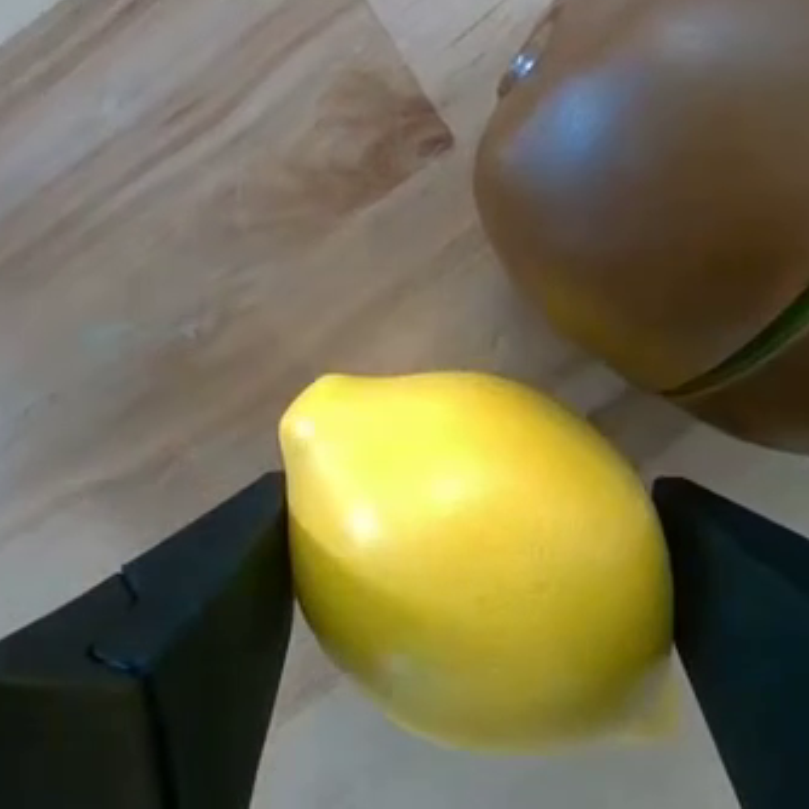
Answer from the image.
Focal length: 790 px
distance from camera to the lemon seen at (475, 531)? Measure in mm. Just the number. Answer: 80
Looking at the picture, what's the actual width of the lemon seen at (475, 531)? Measure in mm. Just the number. Answer: 42
